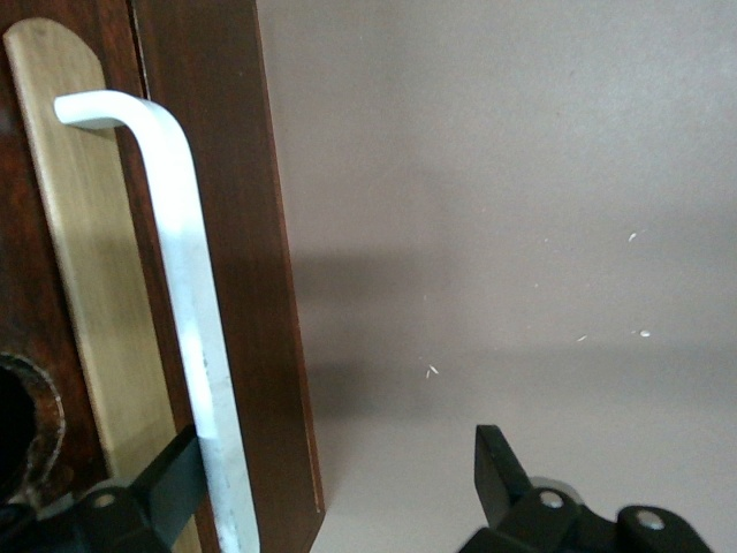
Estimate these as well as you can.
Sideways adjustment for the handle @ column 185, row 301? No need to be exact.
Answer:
Estimate: 4 centimeters left.
